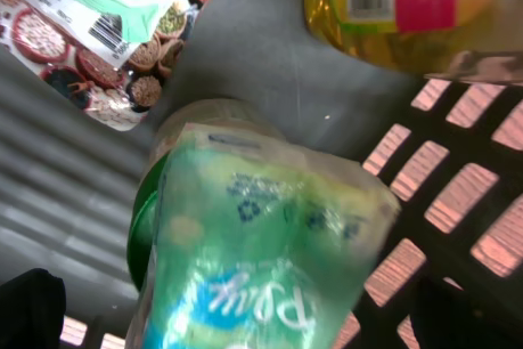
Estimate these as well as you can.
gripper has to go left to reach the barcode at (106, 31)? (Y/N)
Y
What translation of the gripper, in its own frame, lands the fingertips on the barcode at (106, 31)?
0.047 m to the left, then 0.054 m up, then 0.075 m forward
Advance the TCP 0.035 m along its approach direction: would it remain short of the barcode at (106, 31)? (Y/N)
Y
